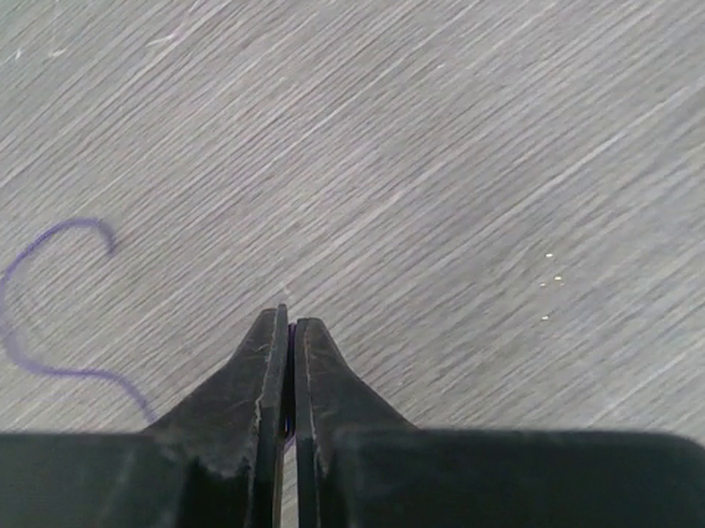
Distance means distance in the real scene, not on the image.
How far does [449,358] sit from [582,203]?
6.8 cm

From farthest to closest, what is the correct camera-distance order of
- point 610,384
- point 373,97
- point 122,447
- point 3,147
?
1. point 3,147
2. point 373,97
3. point 610,384
4. point 122,447

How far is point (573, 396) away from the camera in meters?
0.213

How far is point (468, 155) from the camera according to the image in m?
0.227

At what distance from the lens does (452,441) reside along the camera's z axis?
0.035 m

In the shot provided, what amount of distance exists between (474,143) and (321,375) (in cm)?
14.5

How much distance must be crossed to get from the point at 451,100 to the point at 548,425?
11.6cm

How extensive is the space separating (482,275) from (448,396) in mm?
43

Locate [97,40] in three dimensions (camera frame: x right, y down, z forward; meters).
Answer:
(-0.105, -0.092, 0.254)

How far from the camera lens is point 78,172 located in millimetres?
249

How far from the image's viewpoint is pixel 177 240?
239mm

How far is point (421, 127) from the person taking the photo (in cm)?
23.0

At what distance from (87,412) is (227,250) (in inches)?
3.26

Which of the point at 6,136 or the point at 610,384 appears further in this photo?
the point at 6,136

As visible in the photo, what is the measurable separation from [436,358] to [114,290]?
0.409 feet

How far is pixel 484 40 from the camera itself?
0.756ft

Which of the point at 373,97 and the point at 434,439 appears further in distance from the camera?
the point at 373,97

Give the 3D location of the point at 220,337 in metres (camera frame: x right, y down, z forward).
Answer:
(-0.049, 0.027, 0.233)

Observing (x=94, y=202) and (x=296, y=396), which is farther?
(x=94, y=202)

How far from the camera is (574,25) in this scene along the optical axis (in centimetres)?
22.6

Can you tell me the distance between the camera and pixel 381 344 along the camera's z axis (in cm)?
22.4

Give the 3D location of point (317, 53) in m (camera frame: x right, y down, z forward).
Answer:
(-0.014, -0.079, 0.239)

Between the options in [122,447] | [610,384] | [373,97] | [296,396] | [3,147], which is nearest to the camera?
[122,447]
